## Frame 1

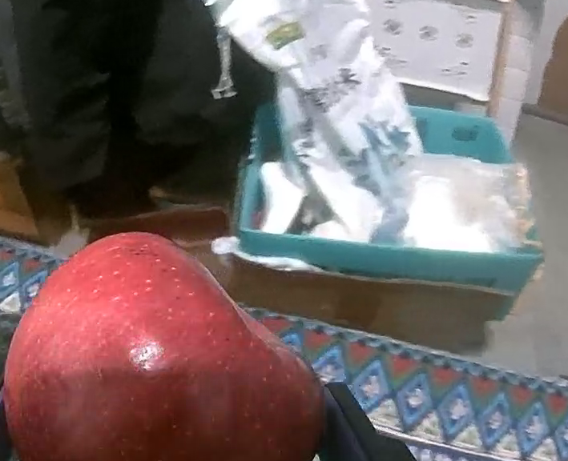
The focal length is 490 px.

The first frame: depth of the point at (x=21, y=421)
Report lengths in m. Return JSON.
{"answer_m": 0.079}
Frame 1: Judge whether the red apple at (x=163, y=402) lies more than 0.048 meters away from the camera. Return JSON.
{"answer": true}
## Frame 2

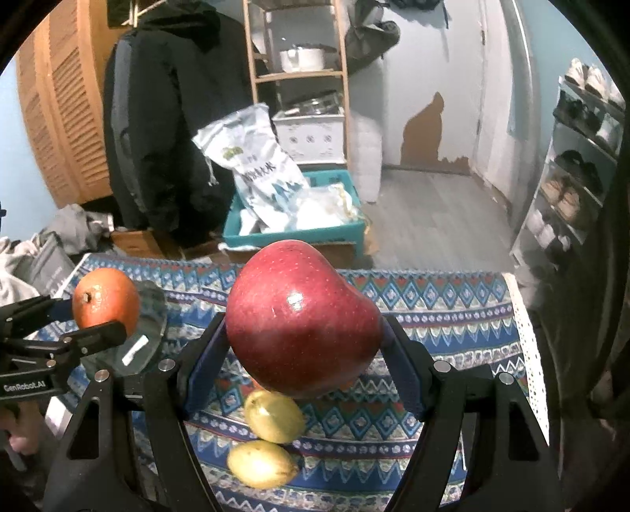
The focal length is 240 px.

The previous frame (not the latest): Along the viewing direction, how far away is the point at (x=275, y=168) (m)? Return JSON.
{"answer_m": 0.632}
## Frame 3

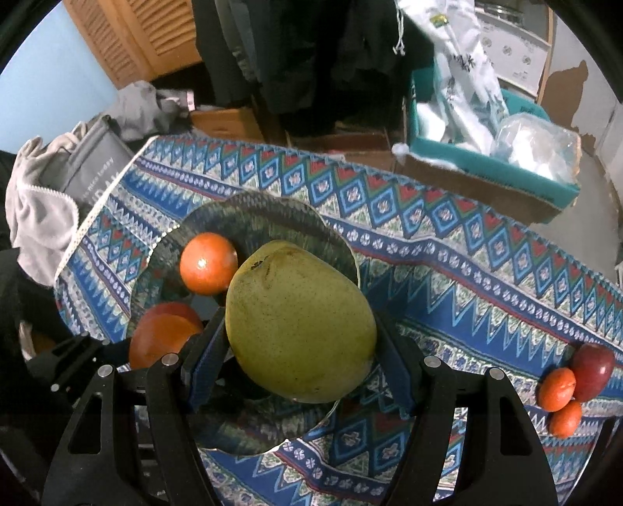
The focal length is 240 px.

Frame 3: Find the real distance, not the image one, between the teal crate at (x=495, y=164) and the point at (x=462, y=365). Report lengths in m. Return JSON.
{"answer_m": 0.289}
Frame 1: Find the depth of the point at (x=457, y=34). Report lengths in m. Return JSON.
{"answer_m": 0.638}
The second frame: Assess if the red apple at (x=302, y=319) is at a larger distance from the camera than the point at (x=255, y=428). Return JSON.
{"answer": false}
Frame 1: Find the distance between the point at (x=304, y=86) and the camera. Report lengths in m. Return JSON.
{"answer_m": 0.506}
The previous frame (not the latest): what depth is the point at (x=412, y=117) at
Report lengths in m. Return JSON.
{"answer_m": 1.261}
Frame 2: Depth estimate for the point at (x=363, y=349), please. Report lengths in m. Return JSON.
{"answer_m": 0.087}
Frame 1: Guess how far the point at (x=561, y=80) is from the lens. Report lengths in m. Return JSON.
{"answer_m": 1.398}
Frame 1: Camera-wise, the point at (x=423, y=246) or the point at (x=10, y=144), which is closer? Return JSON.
{"answer": "point at (x=423, y=246)"}
